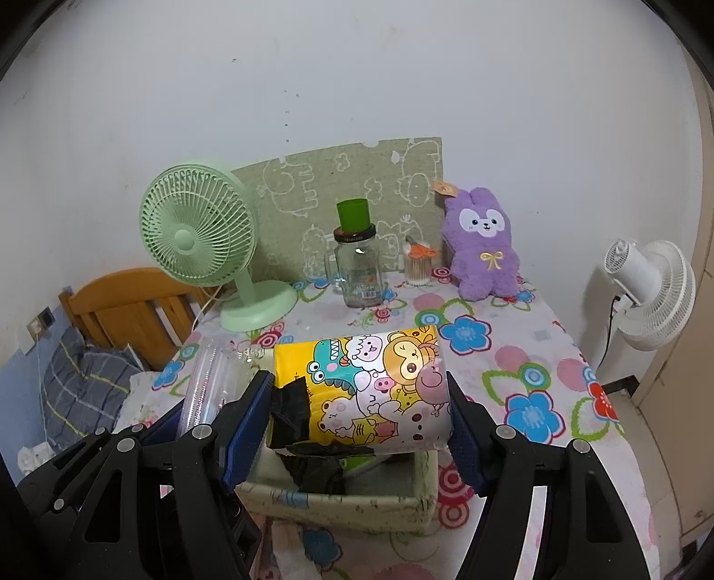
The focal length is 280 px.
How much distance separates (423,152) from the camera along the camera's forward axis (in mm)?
497

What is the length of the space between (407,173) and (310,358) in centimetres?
49.9

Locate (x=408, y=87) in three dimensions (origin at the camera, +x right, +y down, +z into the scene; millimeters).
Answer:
(99, -394, 430)

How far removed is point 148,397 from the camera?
36.0 centimetres

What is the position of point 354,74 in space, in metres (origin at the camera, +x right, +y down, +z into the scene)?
(-0.003, -0.419, 0.422)

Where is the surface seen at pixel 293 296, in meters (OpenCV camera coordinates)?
(-0.131, 0.013, 0.567)

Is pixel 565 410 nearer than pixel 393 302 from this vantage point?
Yes

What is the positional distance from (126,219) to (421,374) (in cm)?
86.5

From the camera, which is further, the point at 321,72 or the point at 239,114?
the point at 239,114

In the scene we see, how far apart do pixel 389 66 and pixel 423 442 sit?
585 mm

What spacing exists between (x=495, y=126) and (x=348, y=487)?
2.114ft

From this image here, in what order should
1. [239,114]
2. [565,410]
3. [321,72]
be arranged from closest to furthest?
[565,410] → [321,72] → [239,114]

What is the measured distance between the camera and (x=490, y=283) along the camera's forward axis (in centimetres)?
45.3

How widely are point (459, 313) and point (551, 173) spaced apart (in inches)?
15.94

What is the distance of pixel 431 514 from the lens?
0.14 m

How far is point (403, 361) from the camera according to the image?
0.350 ft

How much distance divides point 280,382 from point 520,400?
11.83 inches

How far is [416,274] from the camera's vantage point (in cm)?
54.1

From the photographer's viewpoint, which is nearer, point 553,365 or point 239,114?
point 553,365

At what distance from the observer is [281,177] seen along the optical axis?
540 mm

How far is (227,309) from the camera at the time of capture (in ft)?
1.77

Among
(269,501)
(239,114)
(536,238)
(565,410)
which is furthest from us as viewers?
(536,238)

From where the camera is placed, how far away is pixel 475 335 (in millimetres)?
397
